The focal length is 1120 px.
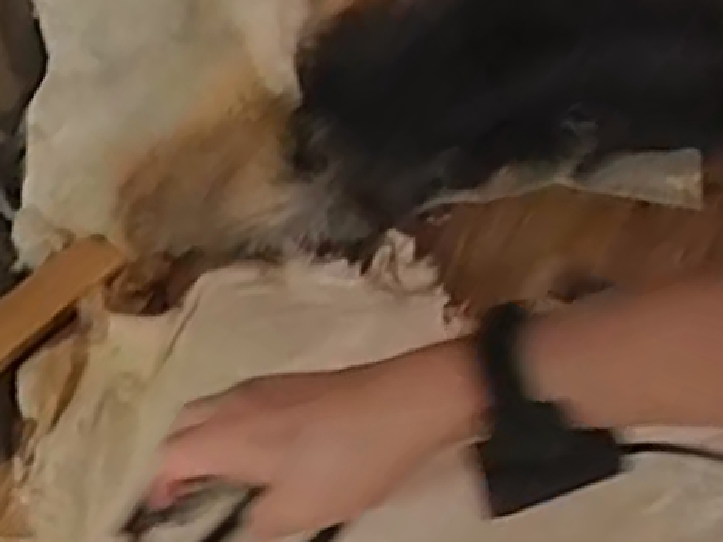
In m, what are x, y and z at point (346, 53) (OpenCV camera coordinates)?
(-0.010, -0.142, 0.745)

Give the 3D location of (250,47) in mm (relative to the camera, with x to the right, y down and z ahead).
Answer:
(-74, -149, 759)

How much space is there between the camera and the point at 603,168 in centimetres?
77.2

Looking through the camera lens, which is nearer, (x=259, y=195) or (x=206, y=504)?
(x=206, y=504)

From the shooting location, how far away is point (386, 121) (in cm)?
76.3

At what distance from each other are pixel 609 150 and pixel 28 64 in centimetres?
45.4

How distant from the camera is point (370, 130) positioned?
0.768 meters

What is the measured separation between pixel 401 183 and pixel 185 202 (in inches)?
5.95

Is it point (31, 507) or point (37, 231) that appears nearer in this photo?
point (31, 507)

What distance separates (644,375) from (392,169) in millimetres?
373

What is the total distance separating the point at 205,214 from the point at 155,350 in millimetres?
116

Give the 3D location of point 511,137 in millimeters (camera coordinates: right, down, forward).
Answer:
(102, -90, 760)

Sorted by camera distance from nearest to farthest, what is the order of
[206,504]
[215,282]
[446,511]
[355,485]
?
[355,485]
[206,504]
[446,511]
[215,282]

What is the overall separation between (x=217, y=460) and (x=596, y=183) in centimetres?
38.6

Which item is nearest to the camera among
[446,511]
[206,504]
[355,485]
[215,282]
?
[355,485]

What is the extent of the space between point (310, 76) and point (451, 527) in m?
0.320

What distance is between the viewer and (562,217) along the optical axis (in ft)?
2.606

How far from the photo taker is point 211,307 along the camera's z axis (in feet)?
2.367

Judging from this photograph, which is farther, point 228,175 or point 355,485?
point 228,175

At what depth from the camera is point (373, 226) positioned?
0.797 m

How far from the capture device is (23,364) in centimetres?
73.3

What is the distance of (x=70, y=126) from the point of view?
2.524 ft

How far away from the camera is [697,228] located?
79.1 cm
